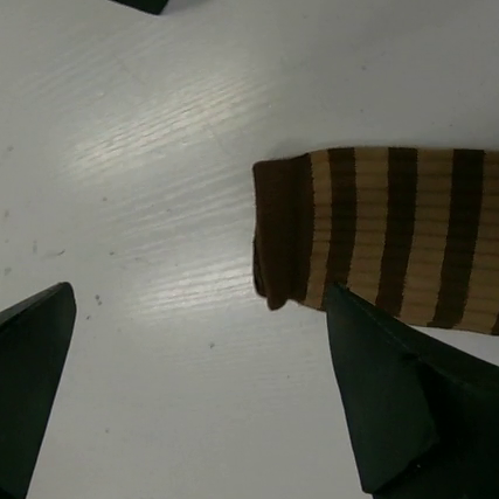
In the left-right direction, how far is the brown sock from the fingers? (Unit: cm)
Approximately 10.7 centimetres right.
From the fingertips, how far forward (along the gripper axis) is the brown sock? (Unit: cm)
4.7 centimetres along the approach axis.
